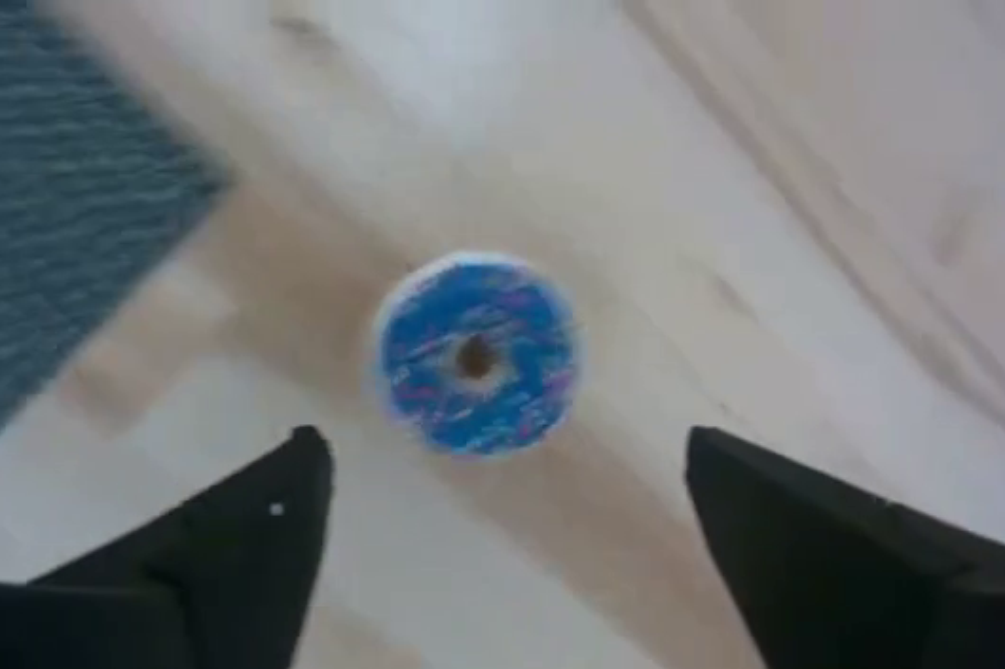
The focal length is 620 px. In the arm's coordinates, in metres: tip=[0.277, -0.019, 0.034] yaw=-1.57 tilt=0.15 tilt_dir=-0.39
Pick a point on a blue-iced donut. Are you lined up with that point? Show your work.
Blue-iced donut: at (475, 357)
Where the gripper would land: (490, 395)
Offset right in the picture: about -0.004 m
Offset up in the picture: about 0.009 m
Picture right, in the arm's axes = (cos(yaw), sin(yaw)) = (cos(-1.57), sin(-1.57)) = (0.001, -1.000)
Picture up, in the arm's axes = (-sin(yaw), cos(yaw)) = (1.000, 0.001)
Move = offset right * picture right + offset up * picture up = -0.004 * (0.001, -1.000) + 0.009 * (1.000, 0.001) = (0.009, 0.004) m
Target = tip + move = (0.277, -0.019) + (0.009, 0.004) = (0.286, -0.015) m
Distance to move = sqrt(0.009^2 + 0.004^2) = 0.010 m
Lined up (within 0.02 m)? 0.010 < 0.02, so yes
